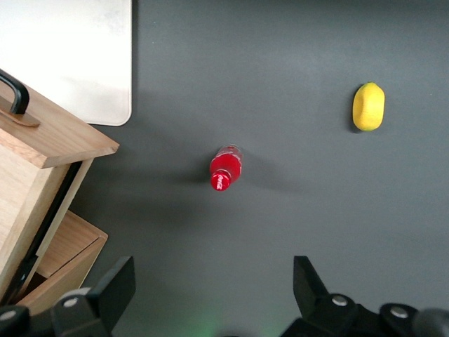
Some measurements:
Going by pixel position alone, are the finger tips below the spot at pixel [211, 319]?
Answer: No
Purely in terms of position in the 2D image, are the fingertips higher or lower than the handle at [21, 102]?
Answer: Lower
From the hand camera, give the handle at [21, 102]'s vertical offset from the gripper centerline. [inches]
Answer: Up by 4.2 inches
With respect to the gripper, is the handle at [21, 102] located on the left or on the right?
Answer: Left
